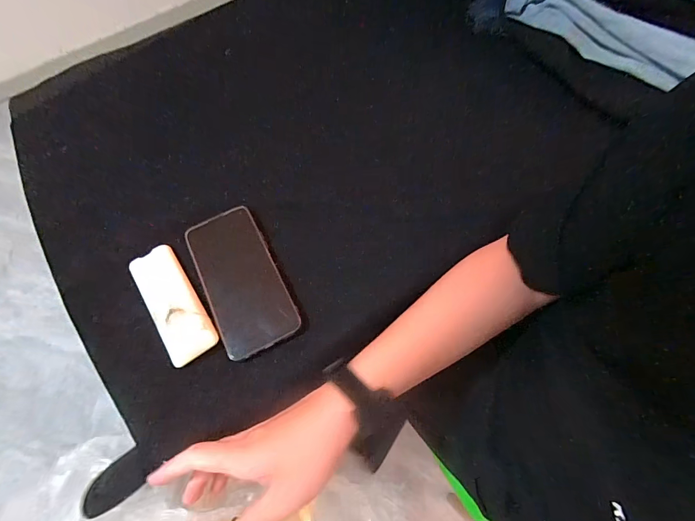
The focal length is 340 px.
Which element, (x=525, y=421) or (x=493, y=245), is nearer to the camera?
(x=493, y=245)

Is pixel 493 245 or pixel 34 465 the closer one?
pixel 493 245

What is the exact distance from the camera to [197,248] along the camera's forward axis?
37.4 cm

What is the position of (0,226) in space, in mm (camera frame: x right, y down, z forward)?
(-1255, -124, 1245)

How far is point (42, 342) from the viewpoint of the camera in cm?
109.0

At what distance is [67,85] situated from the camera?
515mm

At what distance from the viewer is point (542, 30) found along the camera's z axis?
47.2 centimetres

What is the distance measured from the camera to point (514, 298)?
1.084 ft

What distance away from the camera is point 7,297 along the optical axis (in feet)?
3.760

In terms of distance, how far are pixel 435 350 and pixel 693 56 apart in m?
0.441

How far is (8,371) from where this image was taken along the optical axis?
108.1 cm

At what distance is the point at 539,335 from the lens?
45.5 centimetres

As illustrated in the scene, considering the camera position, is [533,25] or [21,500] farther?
[21,500]

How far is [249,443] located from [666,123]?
1.836ft

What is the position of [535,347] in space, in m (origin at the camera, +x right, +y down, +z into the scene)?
(0.247, 0.115, 0.454)

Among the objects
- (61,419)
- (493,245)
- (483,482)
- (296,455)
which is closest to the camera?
(296,455)

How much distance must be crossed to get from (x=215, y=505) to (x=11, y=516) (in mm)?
1091

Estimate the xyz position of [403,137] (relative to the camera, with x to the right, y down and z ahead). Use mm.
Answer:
(112, -248, 693)

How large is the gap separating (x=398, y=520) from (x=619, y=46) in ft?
3.445

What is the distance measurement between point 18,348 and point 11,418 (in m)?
0.208

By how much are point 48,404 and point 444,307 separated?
1.275m

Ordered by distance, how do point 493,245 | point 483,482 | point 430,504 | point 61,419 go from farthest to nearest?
point 61,419 > point 430,504 > point 483,482 > point 493,245

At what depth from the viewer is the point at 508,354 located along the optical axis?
0.465m
